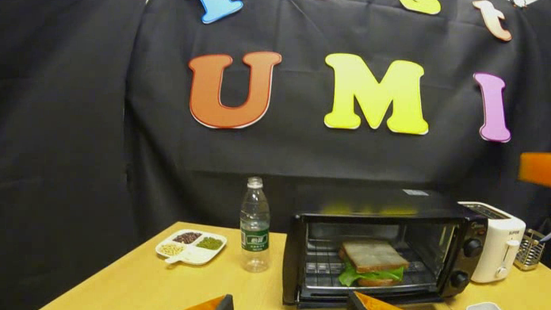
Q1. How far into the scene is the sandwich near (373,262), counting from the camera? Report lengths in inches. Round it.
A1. 14 in

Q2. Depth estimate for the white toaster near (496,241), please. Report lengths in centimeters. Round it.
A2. 31 cm

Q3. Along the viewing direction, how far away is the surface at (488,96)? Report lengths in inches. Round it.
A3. 25 in

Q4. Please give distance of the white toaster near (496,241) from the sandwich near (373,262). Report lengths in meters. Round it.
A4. 0.26 m

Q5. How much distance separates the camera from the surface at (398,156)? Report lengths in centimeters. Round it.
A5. 70 cm

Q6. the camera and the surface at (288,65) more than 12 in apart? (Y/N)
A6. Y

